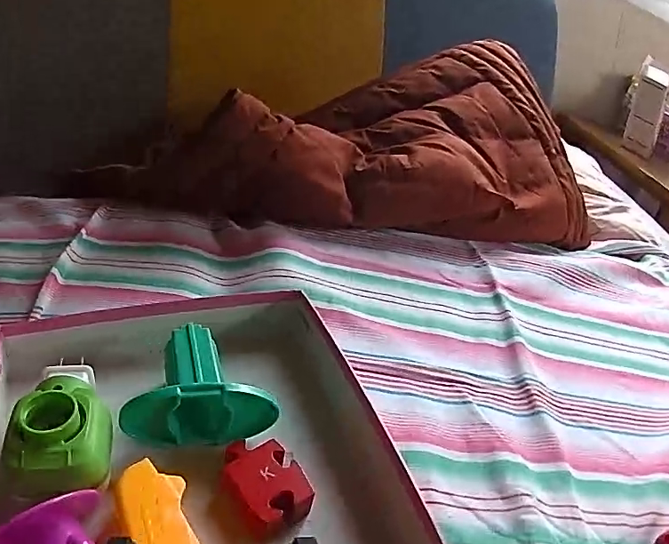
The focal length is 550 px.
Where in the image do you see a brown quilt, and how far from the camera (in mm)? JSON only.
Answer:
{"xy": [402, 159], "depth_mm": 508}

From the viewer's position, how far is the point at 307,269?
41.2 centimetres

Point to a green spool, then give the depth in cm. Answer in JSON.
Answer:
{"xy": [199, 399], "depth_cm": 24.1}

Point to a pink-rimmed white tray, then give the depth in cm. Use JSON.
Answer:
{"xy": [410, 488], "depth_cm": 22.2}

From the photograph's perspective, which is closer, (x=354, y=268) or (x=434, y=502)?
(x=434, y=502)

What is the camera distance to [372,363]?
0.338m

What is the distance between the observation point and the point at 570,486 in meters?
0.282

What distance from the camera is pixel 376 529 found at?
0.230 metres

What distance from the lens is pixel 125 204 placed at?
47.7 cm

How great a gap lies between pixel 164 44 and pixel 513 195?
66.7 cm

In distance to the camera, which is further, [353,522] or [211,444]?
[211,444]

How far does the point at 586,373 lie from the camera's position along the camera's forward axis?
391 mm

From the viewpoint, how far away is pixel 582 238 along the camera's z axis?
2.003ft

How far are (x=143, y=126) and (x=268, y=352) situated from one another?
2.491 feet

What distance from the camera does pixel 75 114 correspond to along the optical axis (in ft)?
3.001

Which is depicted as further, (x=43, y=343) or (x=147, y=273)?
(x=147, y=273)

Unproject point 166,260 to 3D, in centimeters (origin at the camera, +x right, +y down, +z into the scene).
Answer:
(-12.7, -1.1, 40.5)

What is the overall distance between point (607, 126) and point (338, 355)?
4.467 feet

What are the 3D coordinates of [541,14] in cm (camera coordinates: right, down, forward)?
(44.4, -54.4, 98.6)

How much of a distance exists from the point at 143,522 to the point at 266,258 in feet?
0.844
